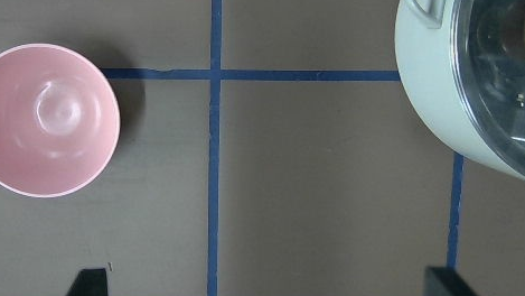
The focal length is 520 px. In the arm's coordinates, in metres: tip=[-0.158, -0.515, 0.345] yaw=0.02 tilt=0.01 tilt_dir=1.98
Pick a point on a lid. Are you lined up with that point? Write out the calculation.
Lid: at (514, 30)
Where the gripper would land: (237, 119)
Offset right in the image: about 0.244 m
Offset up in the image: about 0.083 m
Image right, in the arm's axes = (cos(yaw), sin(yaw)) = (cos(0.02), sin(0.02)) = (1.000, 0.020)
Image up, in the arm's axes = (-sin(yaw), cos(yaw)) = (-0.020, 1.000)
Move = offset right * image right + offset up * image up = 0.244 * (1.000, 0.020) + 0.083 * (-0.020, 1.000) = (0.242, 0.088) m
Goal = tip + move = (-0.158, -0.515) + (0.242, 0.088) = (0.084, -0.427) m
Distance to move = sqrt(0.242^2 + 0.088^2) = 0.258 m
Lined up (within 0.02 m)? 0.258 >= 0.02, so no
